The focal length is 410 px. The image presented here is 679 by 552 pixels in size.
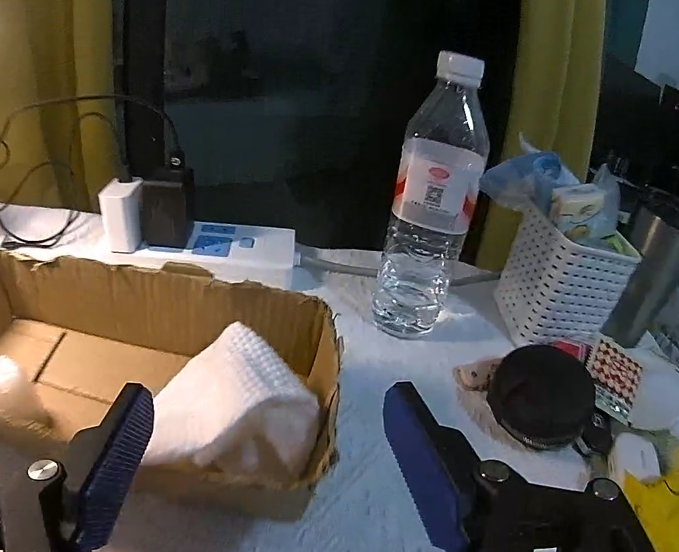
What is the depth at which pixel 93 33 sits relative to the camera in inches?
15.44

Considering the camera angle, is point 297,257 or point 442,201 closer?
point 442,201

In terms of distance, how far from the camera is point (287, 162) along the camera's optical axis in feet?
2.669

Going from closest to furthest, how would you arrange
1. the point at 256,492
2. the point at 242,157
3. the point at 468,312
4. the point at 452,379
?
the point at 256,492 < the point at 452,379 < the point at 468,312 < the point at 242,157

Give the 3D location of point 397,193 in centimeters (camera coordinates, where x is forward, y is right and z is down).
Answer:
(29.4, 4.3, -6.0)

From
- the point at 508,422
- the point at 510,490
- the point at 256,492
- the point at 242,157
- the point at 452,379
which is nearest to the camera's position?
the point at 510,490

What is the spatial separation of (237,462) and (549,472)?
8.85 inches

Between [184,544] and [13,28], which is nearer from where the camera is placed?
[184,544]

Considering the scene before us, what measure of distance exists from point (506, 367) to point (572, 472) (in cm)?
10.1

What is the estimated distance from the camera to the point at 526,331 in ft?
1.151

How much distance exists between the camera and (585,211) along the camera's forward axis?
296 millimetres

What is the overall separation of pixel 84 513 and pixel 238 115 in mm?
770

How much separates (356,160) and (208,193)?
0.317 meters

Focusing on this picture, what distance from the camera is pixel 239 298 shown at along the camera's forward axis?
25.8 centimetres

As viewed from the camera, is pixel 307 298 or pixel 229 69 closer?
pixel 307 298

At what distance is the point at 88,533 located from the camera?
0.185 ft

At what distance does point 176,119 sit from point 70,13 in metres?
0.321

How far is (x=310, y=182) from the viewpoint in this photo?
85.3 centimetres

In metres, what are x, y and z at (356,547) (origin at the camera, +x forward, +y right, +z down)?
(0.195, 0.016, 0.150)

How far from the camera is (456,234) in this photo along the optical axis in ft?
0.945

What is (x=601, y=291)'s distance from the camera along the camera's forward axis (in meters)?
0.319

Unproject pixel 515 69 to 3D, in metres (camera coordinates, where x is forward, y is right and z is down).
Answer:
(0.728, 0.385, -0.421)

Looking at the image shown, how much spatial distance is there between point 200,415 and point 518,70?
85.7 centimetres
